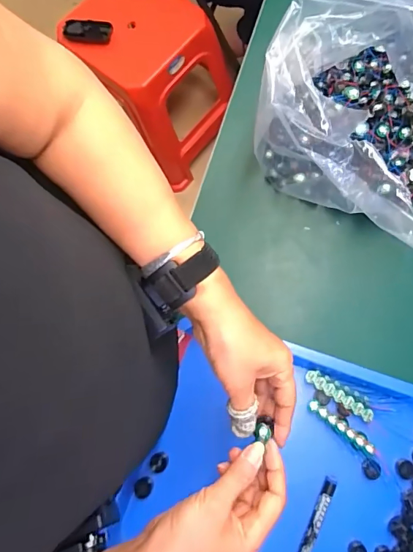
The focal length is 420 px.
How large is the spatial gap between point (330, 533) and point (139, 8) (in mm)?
1118

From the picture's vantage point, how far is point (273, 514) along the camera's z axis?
0.36 m

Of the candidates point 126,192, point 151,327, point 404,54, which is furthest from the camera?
point 404,54

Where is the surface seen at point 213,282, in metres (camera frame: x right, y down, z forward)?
(0.011, 0.002, 0.349)

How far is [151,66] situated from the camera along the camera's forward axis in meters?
1.03

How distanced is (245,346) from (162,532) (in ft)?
0.48

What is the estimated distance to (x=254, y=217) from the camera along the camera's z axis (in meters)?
0.60

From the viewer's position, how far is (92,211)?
0.34 meters

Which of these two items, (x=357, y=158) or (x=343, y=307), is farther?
(x=343, y=307)

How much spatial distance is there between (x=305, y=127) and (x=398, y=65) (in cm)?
22.4

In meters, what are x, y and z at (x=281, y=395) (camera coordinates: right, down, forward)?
(0.072, 0.101, 0.381)

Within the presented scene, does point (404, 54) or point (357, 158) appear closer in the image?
point (357, 158)

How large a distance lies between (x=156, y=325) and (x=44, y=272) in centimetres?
15.3

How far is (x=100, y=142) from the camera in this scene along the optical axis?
1.024 feet

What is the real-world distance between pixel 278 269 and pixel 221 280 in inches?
9.78

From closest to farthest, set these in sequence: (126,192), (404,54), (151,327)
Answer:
(126,192) → (151,327) → (404,54)

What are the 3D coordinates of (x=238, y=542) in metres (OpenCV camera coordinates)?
(0.032, 0.201, 0.356)

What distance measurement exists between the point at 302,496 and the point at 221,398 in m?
0.16

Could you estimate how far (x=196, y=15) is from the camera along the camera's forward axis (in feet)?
3.20

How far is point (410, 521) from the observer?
50.6 cm

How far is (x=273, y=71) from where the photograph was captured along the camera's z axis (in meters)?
0.43

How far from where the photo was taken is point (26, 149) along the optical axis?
30.2 centimetres
